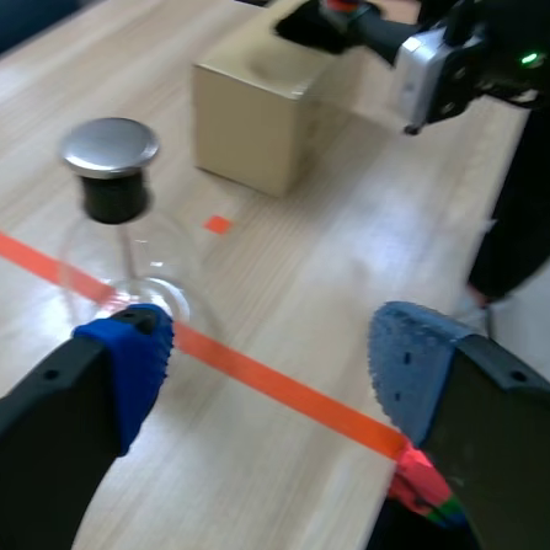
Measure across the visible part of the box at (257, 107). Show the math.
True size ≈ 13.9 cm
Edge pixels: (205, 169), (309, 49)
Size in pixels = √((309 − 205)² + (169 − 49)²) = 159 px
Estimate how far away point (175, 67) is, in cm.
58.8
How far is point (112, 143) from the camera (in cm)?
24.7
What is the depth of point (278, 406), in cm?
32.7
